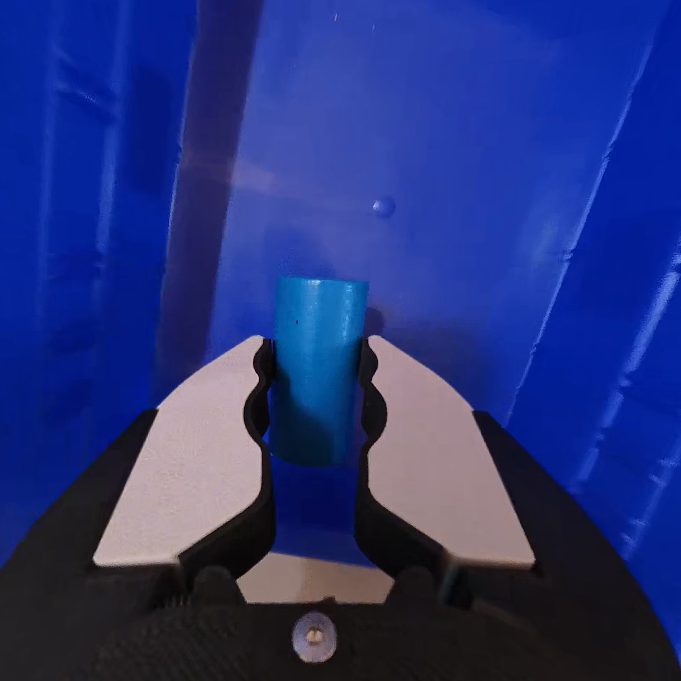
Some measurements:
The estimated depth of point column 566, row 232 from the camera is 19 centimetres.
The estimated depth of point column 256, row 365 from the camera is 11 centimetres.
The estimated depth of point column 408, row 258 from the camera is 19 centimetres.
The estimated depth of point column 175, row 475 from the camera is 7 centimetres.
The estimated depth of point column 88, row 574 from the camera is 6 centimetres.
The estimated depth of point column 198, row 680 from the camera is 4 centimetres.
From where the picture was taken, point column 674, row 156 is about 16 centimetres away.
